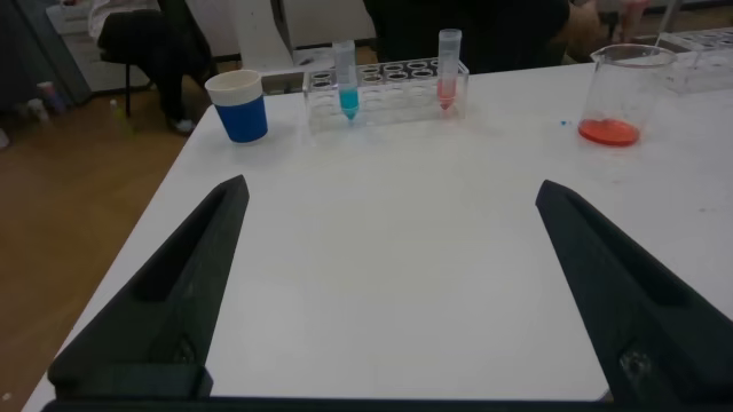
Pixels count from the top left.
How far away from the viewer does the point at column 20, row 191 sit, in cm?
184.5 cm
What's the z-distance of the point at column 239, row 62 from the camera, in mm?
3192 mm
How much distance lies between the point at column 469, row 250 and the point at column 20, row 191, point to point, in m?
2.353 m
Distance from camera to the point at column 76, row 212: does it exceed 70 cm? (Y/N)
Y
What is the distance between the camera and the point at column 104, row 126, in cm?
236.8 cm
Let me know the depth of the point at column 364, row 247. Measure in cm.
37.0 cm
